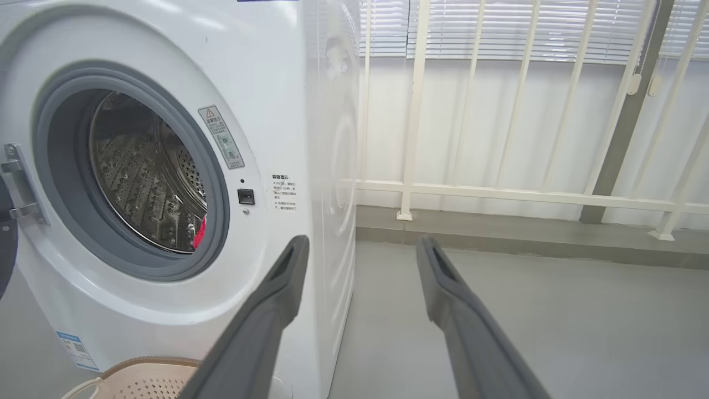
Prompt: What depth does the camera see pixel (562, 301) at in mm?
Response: 885 mm

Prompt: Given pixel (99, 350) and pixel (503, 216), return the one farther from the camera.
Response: pixel (503, 216)

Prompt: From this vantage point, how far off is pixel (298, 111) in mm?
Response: 304 mm

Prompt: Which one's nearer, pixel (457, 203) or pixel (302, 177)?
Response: pixel (302, 177)

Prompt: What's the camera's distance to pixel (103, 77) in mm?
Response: 337 mm

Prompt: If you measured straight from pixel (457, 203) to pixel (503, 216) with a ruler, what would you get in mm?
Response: 241 mm

